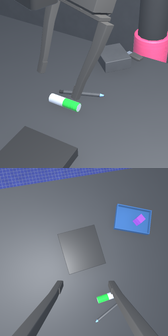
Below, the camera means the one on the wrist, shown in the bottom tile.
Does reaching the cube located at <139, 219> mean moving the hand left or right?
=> right
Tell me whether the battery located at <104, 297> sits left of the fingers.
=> Nope
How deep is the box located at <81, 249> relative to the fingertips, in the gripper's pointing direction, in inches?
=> 5.0
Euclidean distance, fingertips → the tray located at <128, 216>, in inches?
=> 10.5
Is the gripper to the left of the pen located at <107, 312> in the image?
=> Yep
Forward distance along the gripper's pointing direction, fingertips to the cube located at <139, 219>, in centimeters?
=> 16.9
